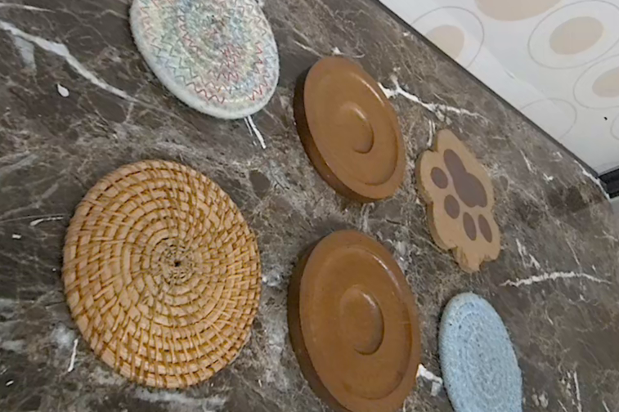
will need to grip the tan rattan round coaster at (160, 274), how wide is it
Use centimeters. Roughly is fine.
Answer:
10cm
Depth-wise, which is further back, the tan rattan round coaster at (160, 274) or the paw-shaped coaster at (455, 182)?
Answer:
The paw-shaped coaster
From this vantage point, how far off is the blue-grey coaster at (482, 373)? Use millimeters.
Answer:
425mm
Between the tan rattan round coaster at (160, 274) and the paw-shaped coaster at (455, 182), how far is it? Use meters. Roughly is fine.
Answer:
0.30m
